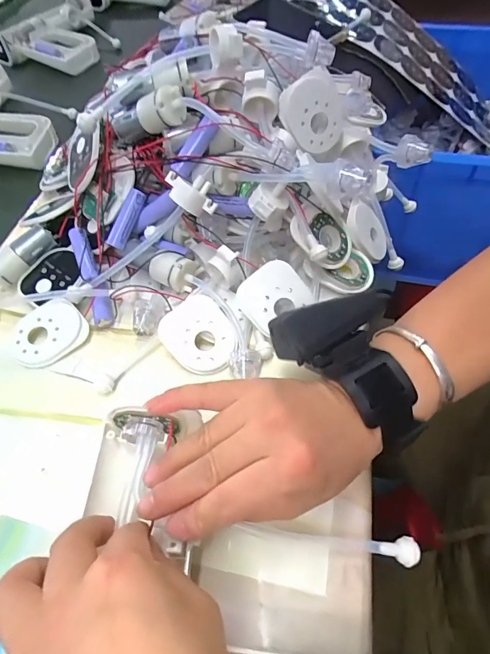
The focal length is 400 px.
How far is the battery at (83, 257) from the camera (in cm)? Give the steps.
Edge pixels: (74, 227), (92, 279)
Actual span ≈ 4.6 cm
Span in pixels = √((92 − 74)² + (279 − 227)²) = 55 px
Depth = focal length × actual span ÷ span in pixels = 400 × 4.6 ÷ 55 = 33.5 cm
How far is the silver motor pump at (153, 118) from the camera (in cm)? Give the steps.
Edge pixels: (113, 129), (182, 102)
Actual span ≈ 5.7 cm
Span in pixels = √((182 − 113)² + (129 − 102)²) = 74 px
Depth = focal length × actual span ÷ span in pixels = 400 × 5.7 ÷ 74 = 30.8 cm
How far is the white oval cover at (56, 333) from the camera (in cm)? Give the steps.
Edge pixels: (14, 356), (81, 313)
Actual span ≈ 6.1 cm
Span in pixels = √((81 − 14)² + (356 − 313)²) = 80 px
Depth = focal length × actual span ÷ span in pixels = 400 × 6.1 ÷ 80 = 30.5 cm
